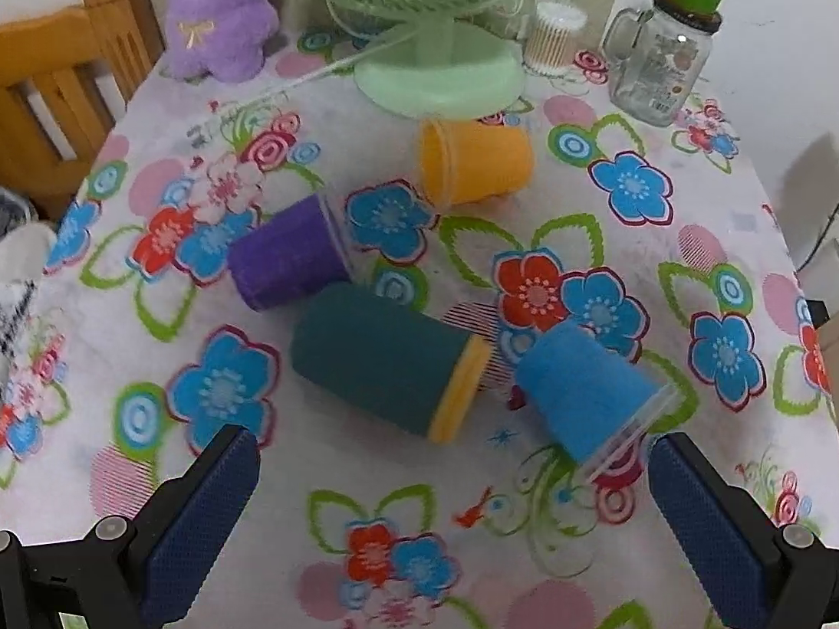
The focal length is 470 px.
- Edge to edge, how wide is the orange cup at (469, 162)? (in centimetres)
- about 5.9 centimetres
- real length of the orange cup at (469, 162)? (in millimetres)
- about 91 millimetres
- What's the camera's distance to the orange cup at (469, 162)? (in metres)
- about 0.324 metres
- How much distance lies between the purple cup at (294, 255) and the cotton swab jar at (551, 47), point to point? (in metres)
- about 0.358 metres
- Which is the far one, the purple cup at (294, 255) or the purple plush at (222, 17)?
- the purple plush
